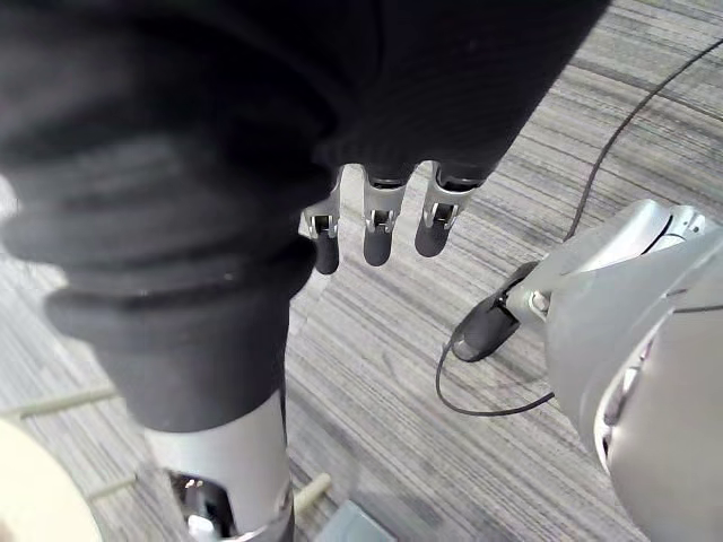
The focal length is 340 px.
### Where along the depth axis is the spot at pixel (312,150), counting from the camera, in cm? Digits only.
6.0

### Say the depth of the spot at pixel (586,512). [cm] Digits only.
49.3

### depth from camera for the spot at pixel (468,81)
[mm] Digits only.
63

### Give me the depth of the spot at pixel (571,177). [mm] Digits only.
506

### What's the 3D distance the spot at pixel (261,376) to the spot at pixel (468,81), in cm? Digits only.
6.7

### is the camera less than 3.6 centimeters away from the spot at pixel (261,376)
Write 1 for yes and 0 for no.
0

